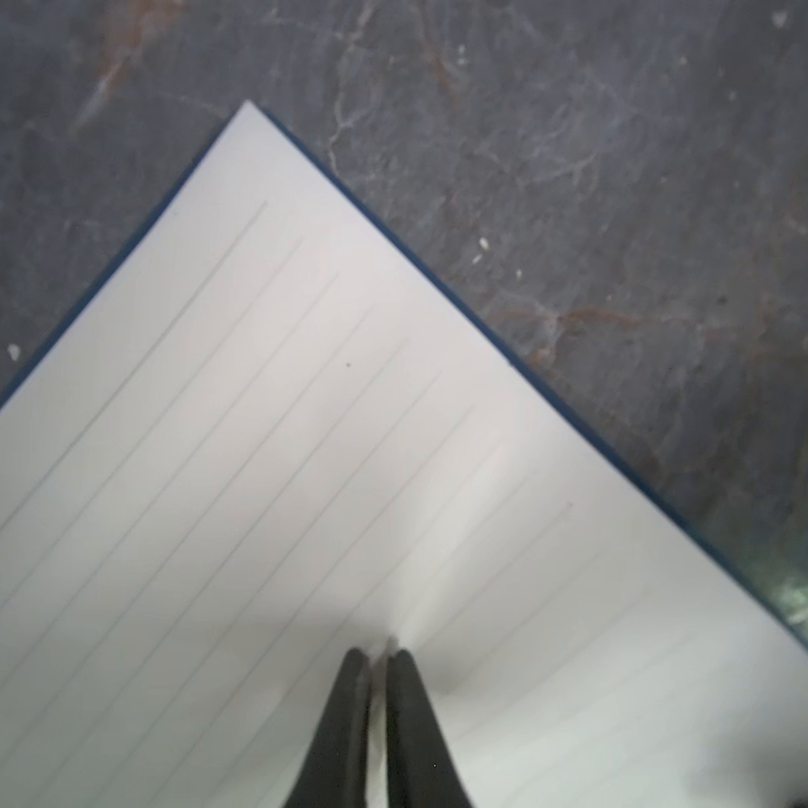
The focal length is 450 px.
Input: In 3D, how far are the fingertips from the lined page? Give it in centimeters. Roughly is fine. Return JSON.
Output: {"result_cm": 4}
